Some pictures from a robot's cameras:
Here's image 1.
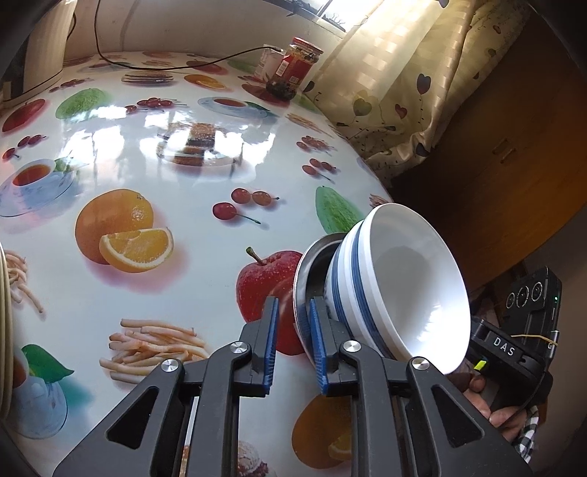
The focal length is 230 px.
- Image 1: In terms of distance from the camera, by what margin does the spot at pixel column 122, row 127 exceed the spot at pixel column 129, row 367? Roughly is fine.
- 75 mm
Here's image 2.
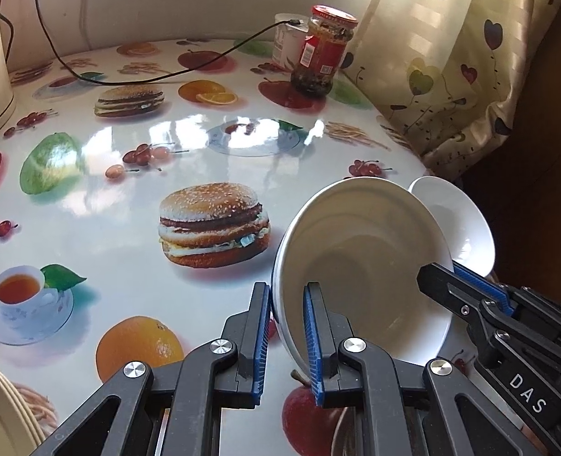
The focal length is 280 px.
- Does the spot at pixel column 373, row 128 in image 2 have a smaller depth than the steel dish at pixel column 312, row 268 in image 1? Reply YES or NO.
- NO
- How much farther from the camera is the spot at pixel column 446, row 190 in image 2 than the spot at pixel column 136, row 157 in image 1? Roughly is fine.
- 91 mm
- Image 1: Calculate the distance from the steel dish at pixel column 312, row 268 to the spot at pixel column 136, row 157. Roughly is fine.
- 182 mm
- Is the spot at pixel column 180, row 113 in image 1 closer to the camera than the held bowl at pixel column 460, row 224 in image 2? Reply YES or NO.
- YES
